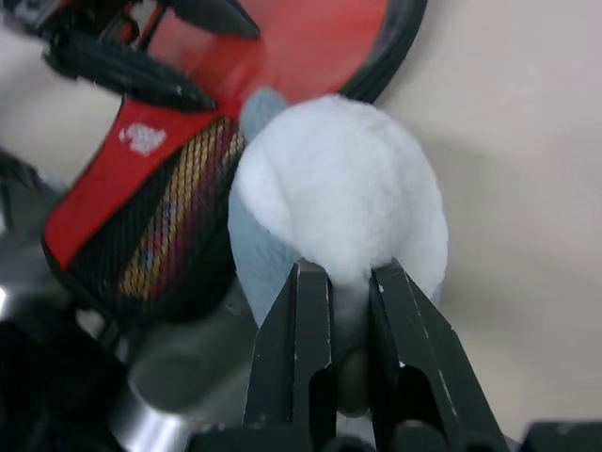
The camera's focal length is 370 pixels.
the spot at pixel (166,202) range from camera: 17.0 centimeters
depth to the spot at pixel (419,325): 6.7 centimeters
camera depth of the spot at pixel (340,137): 9.3 centimeters
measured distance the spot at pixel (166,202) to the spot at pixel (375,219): 11.8 centimeters
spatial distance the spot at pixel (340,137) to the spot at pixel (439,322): 4.9 centimeters
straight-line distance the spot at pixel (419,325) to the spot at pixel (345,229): 2.5 centimeters
